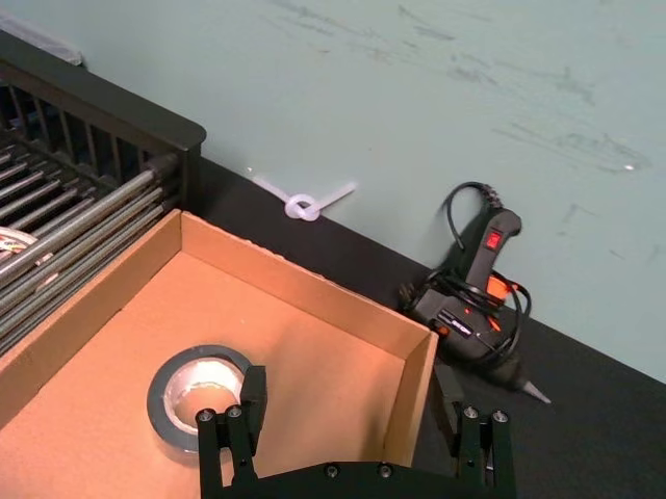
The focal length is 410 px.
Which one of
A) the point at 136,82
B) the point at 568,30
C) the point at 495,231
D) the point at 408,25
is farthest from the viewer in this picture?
the point at 136,82

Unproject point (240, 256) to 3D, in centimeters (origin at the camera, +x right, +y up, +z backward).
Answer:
(-6.6, 0.0, -28.7)

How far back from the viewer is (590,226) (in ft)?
0.909

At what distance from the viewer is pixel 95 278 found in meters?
0.231

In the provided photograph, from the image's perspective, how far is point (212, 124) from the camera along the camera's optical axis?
14.18 inches

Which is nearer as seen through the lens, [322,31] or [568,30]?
[568,30]

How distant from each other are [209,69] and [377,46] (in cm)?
14.4

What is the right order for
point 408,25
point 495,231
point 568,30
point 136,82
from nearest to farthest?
point 568,30 → point 408,25 → point 495,231 → point 136,82

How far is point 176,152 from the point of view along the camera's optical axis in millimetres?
258

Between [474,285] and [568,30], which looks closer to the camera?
[568,30]

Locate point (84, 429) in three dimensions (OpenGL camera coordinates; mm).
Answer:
(-132, -92, -213)

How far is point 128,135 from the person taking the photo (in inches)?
10.50

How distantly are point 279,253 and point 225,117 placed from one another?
12.8cm

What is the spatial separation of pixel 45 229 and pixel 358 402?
24.6 cm

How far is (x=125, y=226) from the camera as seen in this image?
0.252 meters

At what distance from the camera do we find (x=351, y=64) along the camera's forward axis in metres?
0.278

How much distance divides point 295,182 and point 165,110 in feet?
0.394

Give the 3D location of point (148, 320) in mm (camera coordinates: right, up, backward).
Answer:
(-122, -42, -265)

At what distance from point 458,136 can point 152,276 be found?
232 millimetres

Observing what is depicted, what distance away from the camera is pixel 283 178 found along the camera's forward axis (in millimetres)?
363

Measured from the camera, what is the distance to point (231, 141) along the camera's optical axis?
363mm

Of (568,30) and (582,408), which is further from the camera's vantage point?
(582,408)

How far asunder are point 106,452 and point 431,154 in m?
0.268
